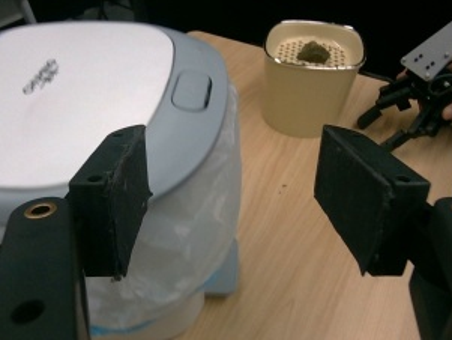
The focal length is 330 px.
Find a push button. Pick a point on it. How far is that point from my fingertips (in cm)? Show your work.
Where the fingertips would meet: at (239, 165), depth ~ 11.2 cm
Push button: at (191, 92), depth ~ 19.3 cm
Ahead = object depth - fingertip depth = 19.3 - 11.2 = 8.1 cm
Right of the fingertips ~ -2.1 cm
Down from the fingertips ~ -4.2 cm
Straight-line distance = sqrt(ahead**2 + right**2 + down**2) = sqrt(8.1**2 + (-2.1)**2 + (-4.2)**2) = 9.4 cm
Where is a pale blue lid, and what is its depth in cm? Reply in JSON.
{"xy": [35, 100], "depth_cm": 18.9}
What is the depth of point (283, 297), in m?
0.35
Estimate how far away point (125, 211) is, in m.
0.09
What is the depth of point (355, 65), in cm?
43.0
